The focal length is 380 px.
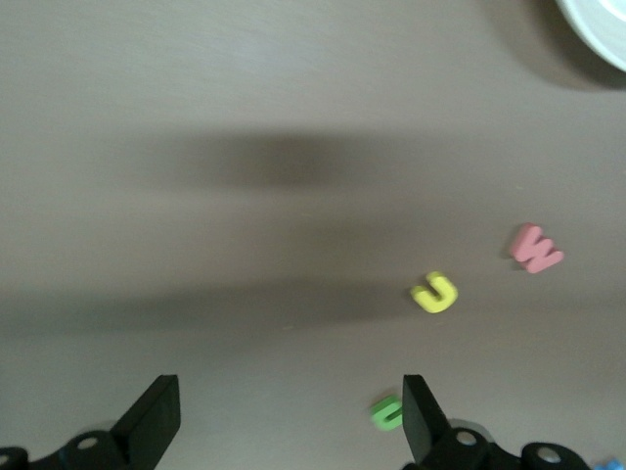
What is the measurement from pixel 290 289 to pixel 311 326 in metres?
0.032

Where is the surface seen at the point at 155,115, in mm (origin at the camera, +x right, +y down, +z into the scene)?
(-85, -65, 198)

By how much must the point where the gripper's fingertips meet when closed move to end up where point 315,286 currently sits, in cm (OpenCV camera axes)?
(1.0, -3.2, 8.2)

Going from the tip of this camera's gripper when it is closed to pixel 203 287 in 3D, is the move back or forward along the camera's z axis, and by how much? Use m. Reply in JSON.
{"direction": "forward", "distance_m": 0.072}

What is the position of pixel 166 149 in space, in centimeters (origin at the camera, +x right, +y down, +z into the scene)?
(-8.1, -4.9, 20.5)

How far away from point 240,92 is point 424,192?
12.1 cm

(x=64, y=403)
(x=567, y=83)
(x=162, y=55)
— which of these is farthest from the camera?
(x=64, y=403)

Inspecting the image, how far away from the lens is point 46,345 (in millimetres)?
238

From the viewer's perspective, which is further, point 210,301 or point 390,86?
point 210,301

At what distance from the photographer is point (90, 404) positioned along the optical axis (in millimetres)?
257

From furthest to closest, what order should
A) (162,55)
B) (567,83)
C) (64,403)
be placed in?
(64,403) > (567,83) > (162,55)

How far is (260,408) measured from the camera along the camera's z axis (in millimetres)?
277

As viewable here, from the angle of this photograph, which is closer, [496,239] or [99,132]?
[99,132]

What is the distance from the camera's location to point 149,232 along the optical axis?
0.723 ft

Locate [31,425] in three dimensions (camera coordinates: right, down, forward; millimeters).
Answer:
(-194, 127, 257)

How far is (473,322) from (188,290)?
199 mm

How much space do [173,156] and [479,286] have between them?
21.3 centimetres

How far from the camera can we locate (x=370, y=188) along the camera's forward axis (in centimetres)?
22.7

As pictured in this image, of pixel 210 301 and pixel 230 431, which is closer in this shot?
pixel 210 301

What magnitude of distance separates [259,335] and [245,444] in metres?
0.099

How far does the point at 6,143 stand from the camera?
0.195 meters

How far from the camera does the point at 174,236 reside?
0.731 ft

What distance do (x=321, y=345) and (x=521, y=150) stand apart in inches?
7.06

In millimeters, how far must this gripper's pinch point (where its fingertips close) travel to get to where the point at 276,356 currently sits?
101

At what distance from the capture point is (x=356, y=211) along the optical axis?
9.09 inches

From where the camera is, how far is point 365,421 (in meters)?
0.294

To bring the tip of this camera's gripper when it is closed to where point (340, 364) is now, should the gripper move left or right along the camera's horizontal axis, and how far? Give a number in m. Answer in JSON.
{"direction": "right", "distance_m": 0.028}
